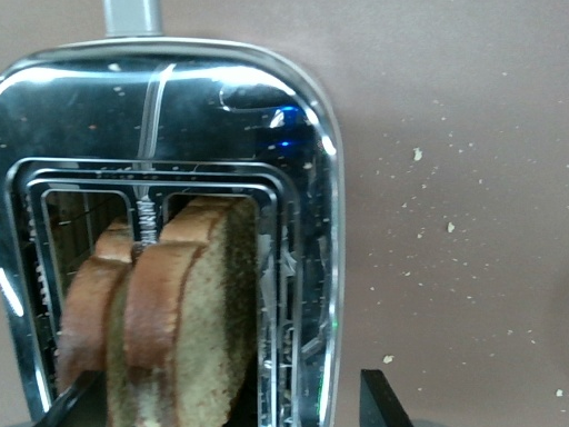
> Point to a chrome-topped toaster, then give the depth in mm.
column 169, row 89, 150 millimeters
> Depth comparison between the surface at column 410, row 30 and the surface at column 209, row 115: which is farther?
the surface at column 410, row 30
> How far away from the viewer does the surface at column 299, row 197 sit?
161 millimeters
